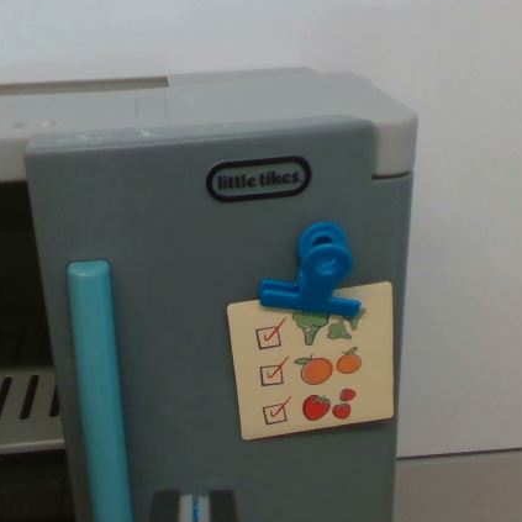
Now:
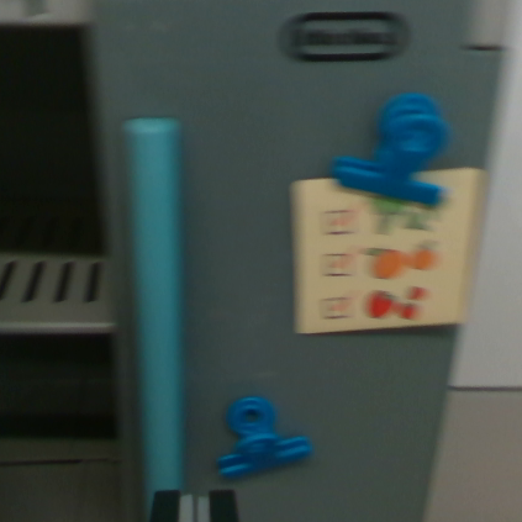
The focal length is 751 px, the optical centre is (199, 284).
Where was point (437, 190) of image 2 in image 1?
[354, 304]
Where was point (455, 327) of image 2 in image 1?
[389, 420]
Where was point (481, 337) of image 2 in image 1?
[444, 410]
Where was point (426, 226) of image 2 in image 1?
[349, 335]
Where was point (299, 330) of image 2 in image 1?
[245, 436]
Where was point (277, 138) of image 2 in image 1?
[206, 268]
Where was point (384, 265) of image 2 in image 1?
[315, 372]
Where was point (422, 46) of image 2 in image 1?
[327, 182]
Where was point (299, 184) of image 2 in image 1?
[232, 306]
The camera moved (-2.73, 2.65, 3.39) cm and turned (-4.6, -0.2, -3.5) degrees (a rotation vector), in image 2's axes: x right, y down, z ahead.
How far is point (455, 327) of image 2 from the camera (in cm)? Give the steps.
Match in image 1: (389, 420)
Lens distortion: small
Without the rotation = (389, 420) rotated by (4.6, 0.2, 3.5) degrees = (383, 370)
Disparity in x = 383 − 455 = -72 px
Pixels from centre = 383 − 199 = 184 px
Depth = (focal length × move right − pixels from centre × move ahead) ÷ disparity = (751 × (-2.73) − 184 × 3.39) ÷ (-72) = (-2050.23 − 623.76) ÷ (-72) = -2673.99 ÷ (-72) = 37.1 cm
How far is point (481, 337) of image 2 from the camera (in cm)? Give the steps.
Match in image 1: (444, 410)
Lens distortion: small
Without the rotation = (444, 410) rotated by (4.6, 0.2, 3.5) degrees = (438, 363)
Disparity in x = 438 − 481 = -43 px
Pixels from centre = 438 − 199 = 239 px
Depth = (focal length × move right − pixels from centre × move ahead) ÷ disparity = (751 × (-2.73) − 239 × 3.39) ÷ (-43) = (-2050.23 − 810.21) ÷ (-43) = -2860.44 ÷ (-43) = 66.5 cm
